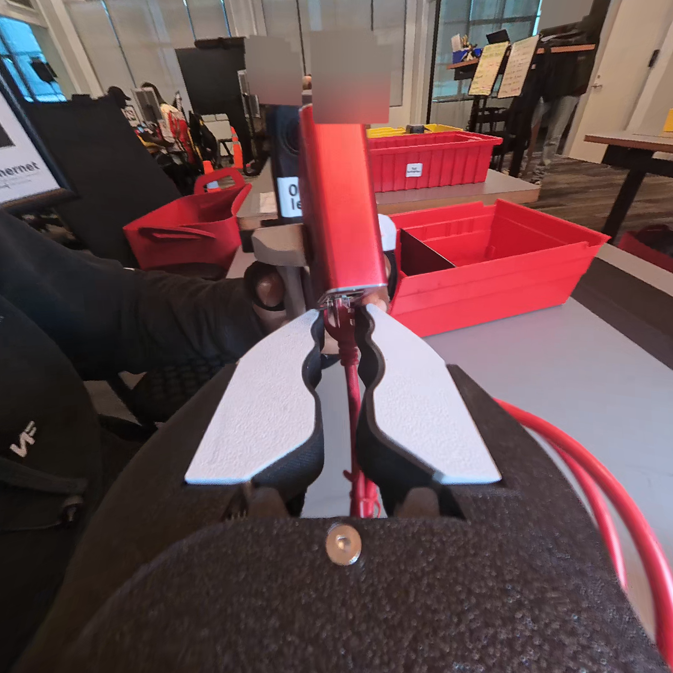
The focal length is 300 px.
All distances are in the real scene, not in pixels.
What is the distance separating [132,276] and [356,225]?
34.6 centimetres

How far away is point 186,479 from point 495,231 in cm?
61.4

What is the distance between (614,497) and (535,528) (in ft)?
0.243

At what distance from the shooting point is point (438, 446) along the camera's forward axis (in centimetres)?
6.9

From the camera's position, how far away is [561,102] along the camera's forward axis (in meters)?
2.812

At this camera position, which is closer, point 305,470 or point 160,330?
point 305,470

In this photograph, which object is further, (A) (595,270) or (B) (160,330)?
(A) (595,270)

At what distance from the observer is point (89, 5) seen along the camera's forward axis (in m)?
4.642

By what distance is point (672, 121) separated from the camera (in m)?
1.566

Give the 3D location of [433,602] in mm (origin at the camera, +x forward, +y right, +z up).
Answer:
(44, 14, -38)

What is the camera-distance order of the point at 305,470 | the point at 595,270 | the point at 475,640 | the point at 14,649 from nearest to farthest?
the point at 475,640 → the point at 305,470 → the point at 14,649 → the point at 595,270

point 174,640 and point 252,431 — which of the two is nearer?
point 174,640

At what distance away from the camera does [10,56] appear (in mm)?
4398

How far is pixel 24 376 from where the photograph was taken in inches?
9.51

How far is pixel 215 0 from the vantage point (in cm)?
477.6

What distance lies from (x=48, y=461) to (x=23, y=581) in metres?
0.073

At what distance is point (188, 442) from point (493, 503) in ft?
0.219

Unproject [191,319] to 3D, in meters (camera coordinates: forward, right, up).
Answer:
(0.339, -0.161, 0.020)

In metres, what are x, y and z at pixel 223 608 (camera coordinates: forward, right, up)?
(0.044, -0.016, -0.038)

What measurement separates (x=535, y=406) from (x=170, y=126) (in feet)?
14.291

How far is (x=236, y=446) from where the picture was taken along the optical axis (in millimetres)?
70

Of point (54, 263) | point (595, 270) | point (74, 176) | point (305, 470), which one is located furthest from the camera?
point (74, 176)

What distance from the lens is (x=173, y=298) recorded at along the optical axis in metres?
0.343
